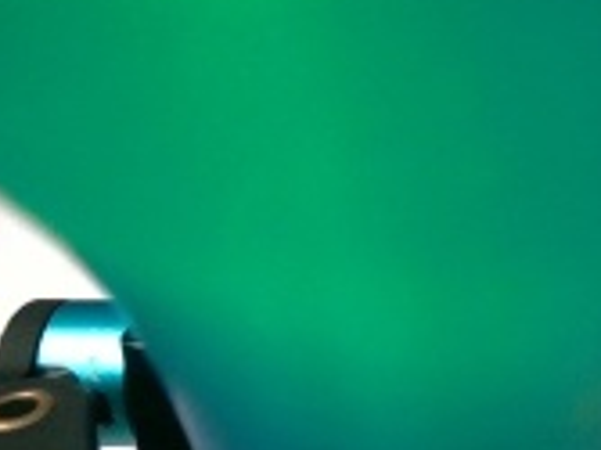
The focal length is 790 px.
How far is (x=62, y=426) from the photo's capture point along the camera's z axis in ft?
0.223

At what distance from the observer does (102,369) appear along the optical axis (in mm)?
83

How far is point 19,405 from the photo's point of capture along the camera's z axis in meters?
0.073

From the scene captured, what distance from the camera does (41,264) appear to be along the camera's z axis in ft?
0.760

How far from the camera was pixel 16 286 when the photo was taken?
0.227 meters

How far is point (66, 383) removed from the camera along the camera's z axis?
75 millimetres
